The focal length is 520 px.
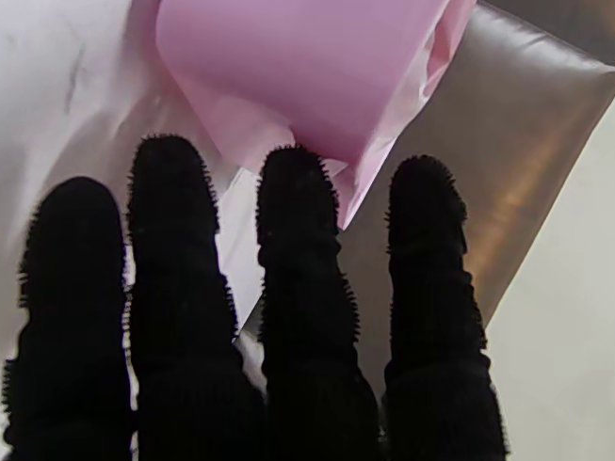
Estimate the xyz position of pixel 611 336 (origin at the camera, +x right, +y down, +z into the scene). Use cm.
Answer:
(24.8, 8.6, 42.1)

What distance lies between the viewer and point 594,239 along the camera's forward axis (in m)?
0.44

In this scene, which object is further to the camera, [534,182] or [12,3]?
[534,182]

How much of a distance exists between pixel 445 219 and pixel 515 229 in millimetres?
349

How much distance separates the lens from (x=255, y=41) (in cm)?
11.5

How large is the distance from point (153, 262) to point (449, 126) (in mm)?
430

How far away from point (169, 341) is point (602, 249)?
0.45 m

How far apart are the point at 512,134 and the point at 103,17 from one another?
16.89 inches

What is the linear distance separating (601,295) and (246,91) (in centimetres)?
41.3

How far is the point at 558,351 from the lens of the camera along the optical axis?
42.3cm

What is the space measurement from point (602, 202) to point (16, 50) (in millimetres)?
471

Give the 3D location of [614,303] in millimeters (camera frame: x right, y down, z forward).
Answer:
(255, 60, 427)

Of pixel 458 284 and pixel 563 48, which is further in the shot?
pixel 563 48

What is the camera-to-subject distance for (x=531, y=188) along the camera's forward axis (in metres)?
0.46

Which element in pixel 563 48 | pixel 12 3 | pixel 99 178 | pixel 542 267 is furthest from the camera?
pixel 563 48

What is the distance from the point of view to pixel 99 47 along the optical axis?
120 millimetres

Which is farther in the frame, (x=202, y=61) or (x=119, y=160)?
(x=119, y=160)

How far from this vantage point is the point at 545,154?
464 millimetres

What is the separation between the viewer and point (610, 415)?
408 mm

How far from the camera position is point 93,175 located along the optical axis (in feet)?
0.47

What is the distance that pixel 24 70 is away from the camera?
0.10m

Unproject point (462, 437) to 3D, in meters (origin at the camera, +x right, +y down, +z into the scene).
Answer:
(0.031, 0.042, 0.106)

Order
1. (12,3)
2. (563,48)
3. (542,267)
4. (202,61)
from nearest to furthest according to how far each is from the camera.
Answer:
1. (12,3)
2. (202,61)
3. (542,267)
4. (563,48)
